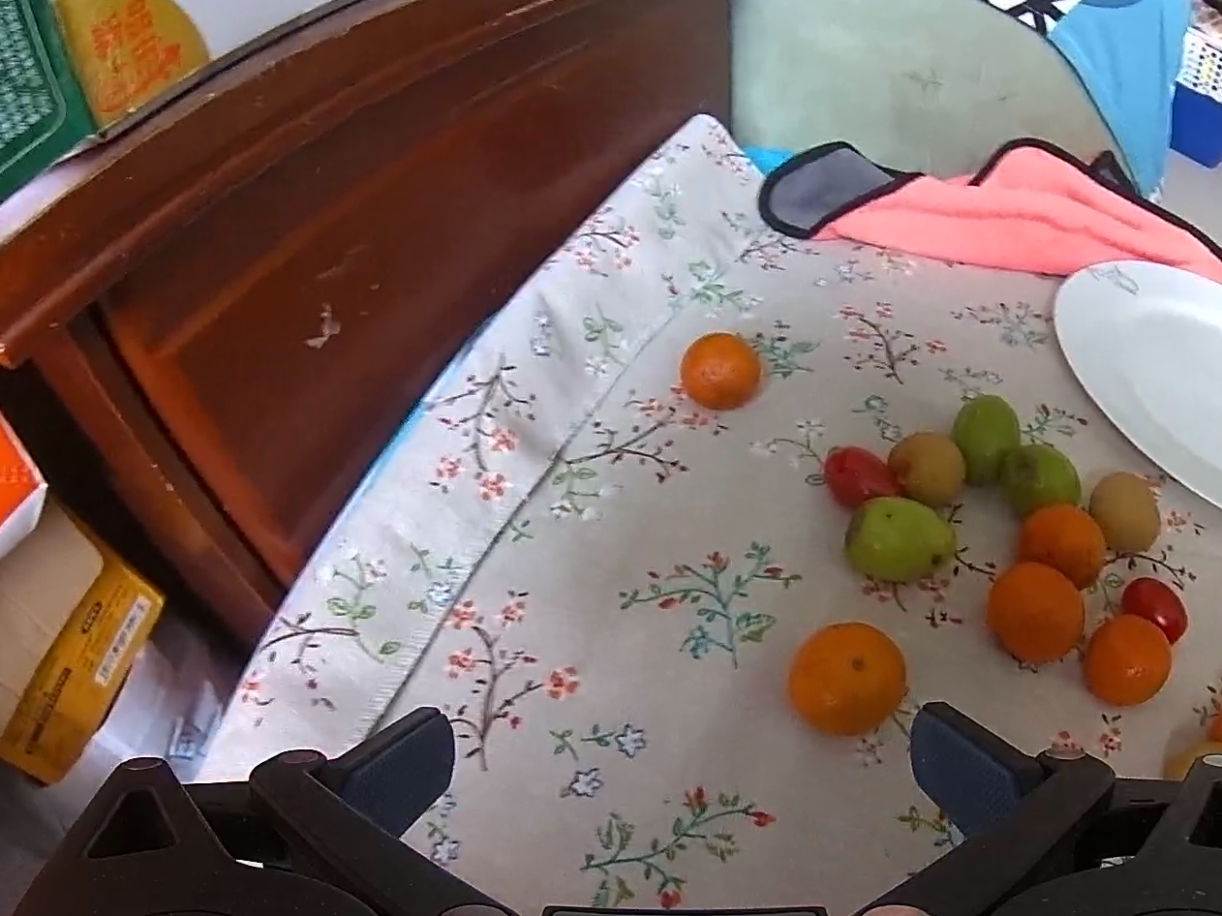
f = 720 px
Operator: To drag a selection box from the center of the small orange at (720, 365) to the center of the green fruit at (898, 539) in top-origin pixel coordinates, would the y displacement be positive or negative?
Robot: Positive.
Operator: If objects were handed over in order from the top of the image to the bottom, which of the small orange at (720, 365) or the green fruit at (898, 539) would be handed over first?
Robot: The small orange.
